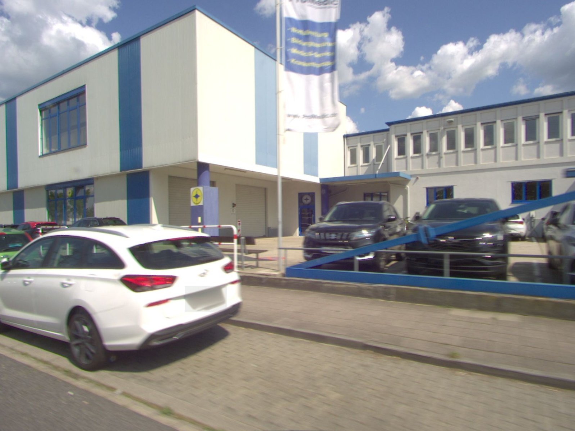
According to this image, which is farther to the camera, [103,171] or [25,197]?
[25,197]

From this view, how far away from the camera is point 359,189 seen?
91.3 ft

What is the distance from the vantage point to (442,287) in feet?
18.4

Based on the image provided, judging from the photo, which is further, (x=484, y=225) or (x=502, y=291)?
(x=484, y=225)

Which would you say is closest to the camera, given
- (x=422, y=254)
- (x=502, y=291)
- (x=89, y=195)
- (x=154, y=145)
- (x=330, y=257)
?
(x=502, y=291)

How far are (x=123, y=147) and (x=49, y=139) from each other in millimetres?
10295

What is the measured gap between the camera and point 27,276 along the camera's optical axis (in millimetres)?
4525

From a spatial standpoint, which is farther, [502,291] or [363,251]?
[363,251]

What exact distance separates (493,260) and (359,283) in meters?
2.28

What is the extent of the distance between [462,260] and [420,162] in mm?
19171

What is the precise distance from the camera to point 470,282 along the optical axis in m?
6.67

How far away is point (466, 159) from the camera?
2214cm

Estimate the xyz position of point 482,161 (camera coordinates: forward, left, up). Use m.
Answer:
(21.63, -12.04, 3.23)

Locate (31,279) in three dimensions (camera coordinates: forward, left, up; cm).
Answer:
(441, 317, -77)

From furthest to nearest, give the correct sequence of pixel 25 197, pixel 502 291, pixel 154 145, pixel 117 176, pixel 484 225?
pixel 25 197 → pixel 117 176 → pixel 154 145 → pixel 484 225 → pixel 502 291

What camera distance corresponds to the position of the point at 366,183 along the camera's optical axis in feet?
82.1

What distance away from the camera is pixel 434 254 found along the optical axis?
6077mm

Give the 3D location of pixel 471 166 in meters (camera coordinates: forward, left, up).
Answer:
(21.95, -11.52, 2.92)

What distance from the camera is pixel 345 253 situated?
656 centimetres

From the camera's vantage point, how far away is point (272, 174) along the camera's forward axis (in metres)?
20.3

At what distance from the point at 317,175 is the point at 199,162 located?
10.8 meters

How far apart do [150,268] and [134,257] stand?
0.23 meters

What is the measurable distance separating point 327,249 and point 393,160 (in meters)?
19.1
